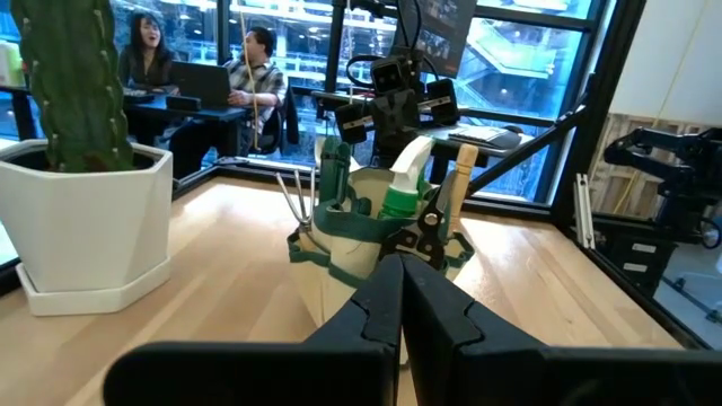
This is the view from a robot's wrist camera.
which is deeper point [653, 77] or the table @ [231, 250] Point [653, 77]
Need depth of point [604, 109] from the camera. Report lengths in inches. 26.3 inches
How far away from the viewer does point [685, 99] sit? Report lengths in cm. 281.5 centimeters
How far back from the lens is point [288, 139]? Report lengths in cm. 319.5 centimeters
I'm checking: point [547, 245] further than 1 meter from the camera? No
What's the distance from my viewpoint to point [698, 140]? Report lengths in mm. 710 millimeters
